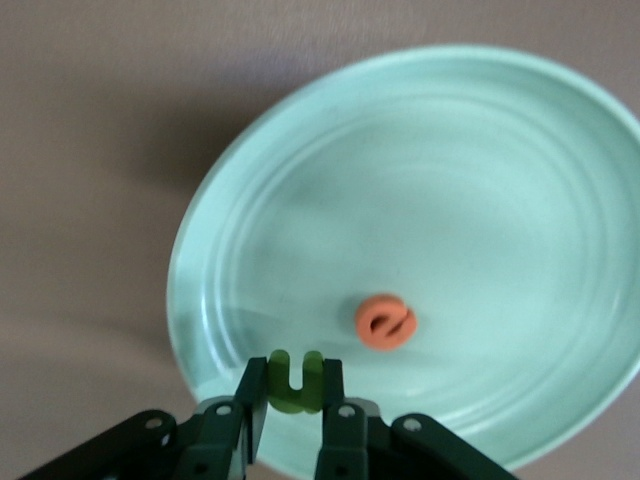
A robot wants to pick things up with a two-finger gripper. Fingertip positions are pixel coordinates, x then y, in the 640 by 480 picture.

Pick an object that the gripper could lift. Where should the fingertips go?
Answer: [[332, 332], [437, 304]]

